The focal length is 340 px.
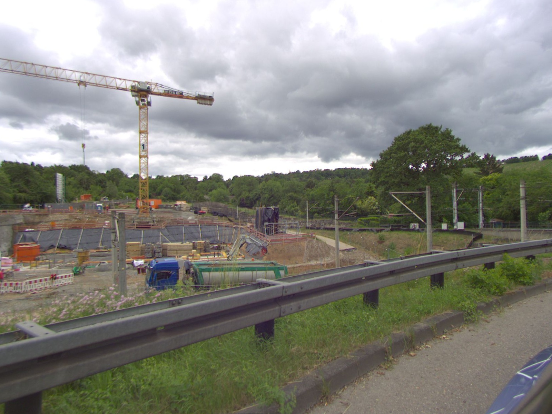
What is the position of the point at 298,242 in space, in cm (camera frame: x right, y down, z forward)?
(339, 512, 5256)

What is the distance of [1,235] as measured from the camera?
54.6 m

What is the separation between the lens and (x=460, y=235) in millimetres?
48067

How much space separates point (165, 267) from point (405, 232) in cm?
3996

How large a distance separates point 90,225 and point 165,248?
1985cm

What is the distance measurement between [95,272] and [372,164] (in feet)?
176

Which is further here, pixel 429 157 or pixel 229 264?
pixel 429 157

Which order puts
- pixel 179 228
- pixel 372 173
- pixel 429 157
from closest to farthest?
pixel 429 157
pixel 179 228
pixel 372 173

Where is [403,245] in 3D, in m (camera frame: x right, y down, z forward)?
(18.23, 5.33, 50.79)

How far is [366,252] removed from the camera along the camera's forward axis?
5362 cm

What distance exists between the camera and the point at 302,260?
164ft

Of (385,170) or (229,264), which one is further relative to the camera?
(385,170)

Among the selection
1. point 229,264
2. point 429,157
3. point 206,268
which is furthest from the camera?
point 429,157

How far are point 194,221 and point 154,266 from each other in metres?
48.9

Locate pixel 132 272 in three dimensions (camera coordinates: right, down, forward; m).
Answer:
(-16.64, 7.30, 38.85)

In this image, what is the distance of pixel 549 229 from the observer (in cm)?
4308

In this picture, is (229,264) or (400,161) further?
(400,161)

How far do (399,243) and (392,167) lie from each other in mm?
20044

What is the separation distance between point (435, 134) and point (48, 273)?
65.8 meters

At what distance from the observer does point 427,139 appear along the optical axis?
61.7m

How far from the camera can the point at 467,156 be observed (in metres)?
65.5

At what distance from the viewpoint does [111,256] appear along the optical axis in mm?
52861

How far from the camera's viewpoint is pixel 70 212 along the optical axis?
7426 centimetres
